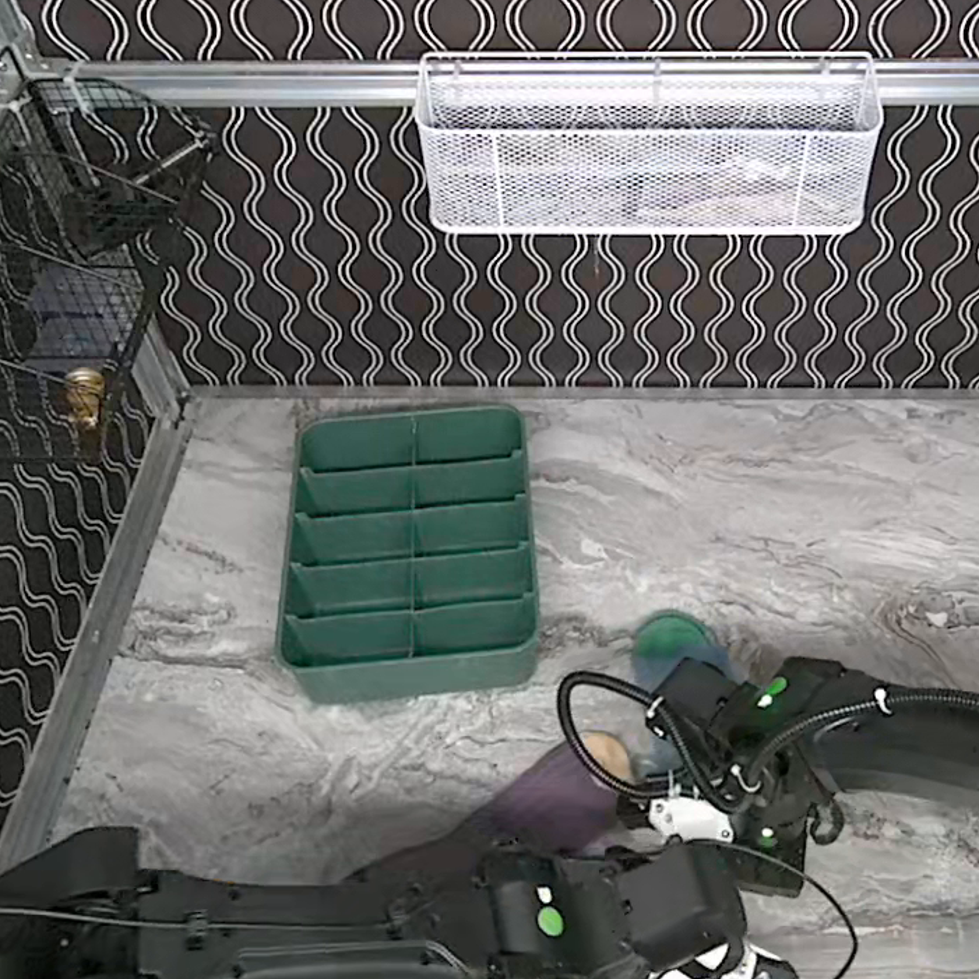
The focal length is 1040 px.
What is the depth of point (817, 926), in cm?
85.8
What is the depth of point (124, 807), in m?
0.920
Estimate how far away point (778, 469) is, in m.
1.163
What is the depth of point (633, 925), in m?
0.589
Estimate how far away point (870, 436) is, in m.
1.194
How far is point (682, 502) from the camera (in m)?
1.135
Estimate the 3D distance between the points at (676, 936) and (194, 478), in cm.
79.5
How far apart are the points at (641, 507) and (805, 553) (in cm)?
18.0
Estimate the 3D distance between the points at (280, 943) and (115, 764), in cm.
55.8
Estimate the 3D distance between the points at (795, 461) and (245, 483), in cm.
61.0
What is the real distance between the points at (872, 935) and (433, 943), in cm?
47.0
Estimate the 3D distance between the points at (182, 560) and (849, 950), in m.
0.786
